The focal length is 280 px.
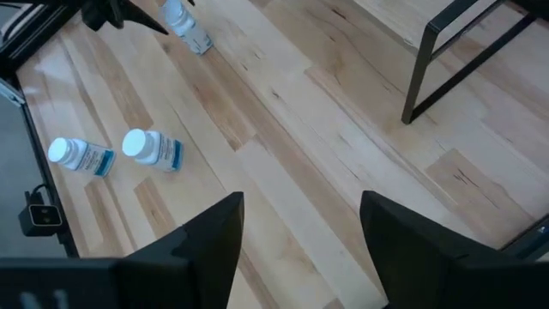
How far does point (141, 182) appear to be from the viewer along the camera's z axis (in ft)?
1.502

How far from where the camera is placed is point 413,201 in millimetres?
327

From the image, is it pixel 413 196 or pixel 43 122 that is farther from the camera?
pixel 43 122

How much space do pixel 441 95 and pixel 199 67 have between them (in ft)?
1.235

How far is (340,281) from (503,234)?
182 millimetres

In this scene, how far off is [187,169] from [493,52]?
1.462 ft

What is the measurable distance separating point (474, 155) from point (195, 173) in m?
0.375

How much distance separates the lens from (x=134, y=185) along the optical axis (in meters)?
0.460

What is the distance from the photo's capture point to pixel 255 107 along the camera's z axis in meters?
0.425

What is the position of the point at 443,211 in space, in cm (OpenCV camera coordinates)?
(18.8, 6.1, 31.5)

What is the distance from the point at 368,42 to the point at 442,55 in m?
0.097

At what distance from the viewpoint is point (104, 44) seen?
1.907 feet

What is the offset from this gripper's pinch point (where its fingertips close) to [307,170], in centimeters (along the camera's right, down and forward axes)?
(2.7, -0.2, 26.7)

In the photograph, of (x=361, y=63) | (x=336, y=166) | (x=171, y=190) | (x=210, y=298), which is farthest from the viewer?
(x=171, y=190)

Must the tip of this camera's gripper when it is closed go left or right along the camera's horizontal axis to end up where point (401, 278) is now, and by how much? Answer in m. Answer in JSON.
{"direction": "right", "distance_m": 0.024}

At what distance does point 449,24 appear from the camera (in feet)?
0.618

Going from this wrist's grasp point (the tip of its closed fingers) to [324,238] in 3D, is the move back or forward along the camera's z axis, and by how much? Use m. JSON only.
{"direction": "forward", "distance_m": 0.238}

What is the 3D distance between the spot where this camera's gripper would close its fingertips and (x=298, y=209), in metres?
0.263

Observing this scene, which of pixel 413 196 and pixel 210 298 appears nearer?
pixel 210 298

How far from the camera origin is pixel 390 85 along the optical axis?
369mm

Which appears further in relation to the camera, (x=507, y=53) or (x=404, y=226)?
(x=507, y=53)

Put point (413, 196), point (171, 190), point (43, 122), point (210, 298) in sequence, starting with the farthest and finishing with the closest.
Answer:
point (43, 122)
point (171, 190)
point (413, 196)
point (210, 298)

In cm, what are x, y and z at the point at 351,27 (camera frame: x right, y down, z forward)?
(10.6, -19.3, 40.9)

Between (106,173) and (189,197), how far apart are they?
180mm

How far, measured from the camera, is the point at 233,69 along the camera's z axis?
457 millimetres

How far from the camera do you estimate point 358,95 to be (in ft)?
1.248

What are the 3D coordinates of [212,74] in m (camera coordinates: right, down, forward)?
(-0.114, -0.142, 0.468)
